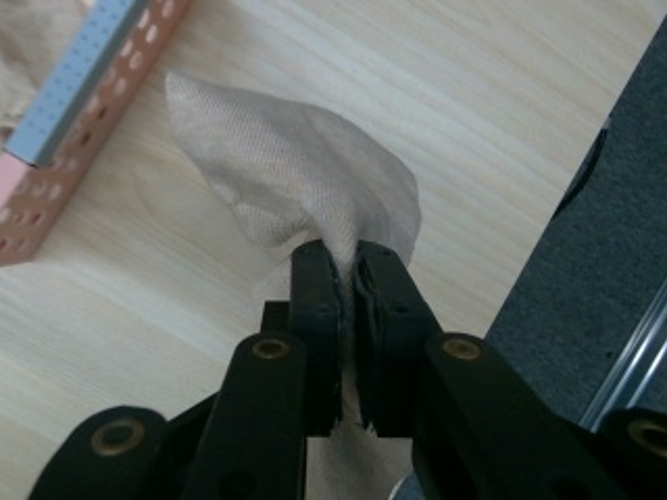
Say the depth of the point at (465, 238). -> About 26.0 centimetres.
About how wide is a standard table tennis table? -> A standard table tennis table is about 1.525 metres wide.
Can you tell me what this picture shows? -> A black gripper is pinching a piece of beige fabric over a pale wood-grain surface, with part of a pink and blue basket with holes in it at the upper left.
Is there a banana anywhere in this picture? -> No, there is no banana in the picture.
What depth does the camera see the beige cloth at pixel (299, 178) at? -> About 10.5 centimetres.
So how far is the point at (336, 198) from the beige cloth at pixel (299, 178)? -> About 1.0 centimetres.
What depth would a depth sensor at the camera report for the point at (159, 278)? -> About 23.7 centimetres.
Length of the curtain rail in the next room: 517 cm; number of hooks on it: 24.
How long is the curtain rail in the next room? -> The curtain rail in the next room is 517 cm long.
